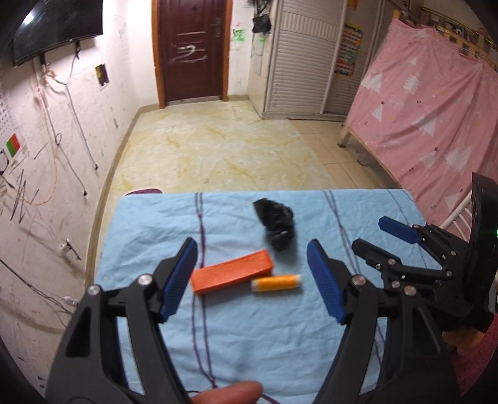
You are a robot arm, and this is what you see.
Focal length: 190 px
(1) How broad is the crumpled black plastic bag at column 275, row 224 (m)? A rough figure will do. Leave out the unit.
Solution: 0.04
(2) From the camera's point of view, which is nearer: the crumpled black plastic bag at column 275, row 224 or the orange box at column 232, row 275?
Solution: orange box
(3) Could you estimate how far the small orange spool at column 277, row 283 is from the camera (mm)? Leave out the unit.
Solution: 193
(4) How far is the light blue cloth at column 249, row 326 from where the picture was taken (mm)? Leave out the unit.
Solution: 170
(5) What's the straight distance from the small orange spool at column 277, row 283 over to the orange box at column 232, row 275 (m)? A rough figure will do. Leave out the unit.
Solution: 0.05
